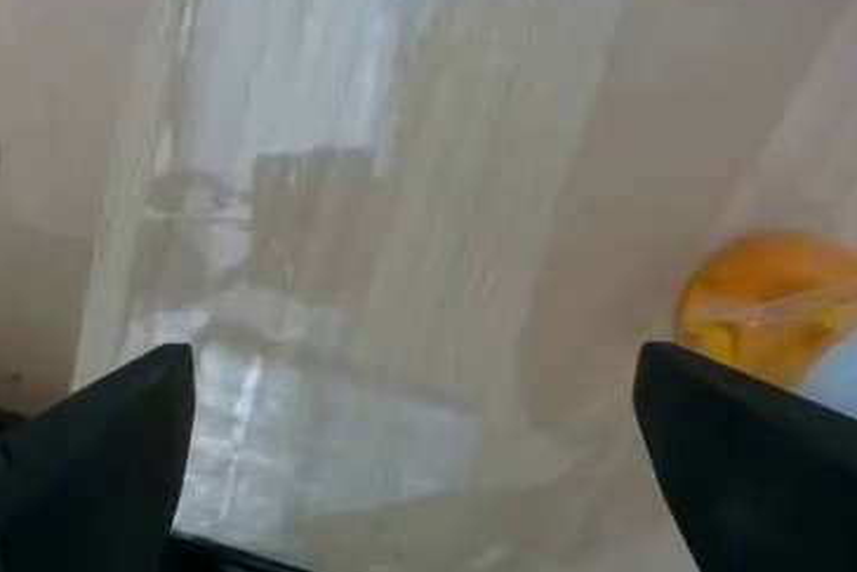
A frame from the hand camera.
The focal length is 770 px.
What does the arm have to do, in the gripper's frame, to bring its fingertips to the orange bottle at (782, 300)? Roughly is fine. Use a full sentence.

The fingertips will meet the orange bottle at (782, 300) after a gripper-frame move of 0.07 m to the right, 0.00 m up and 0.02 m forward.

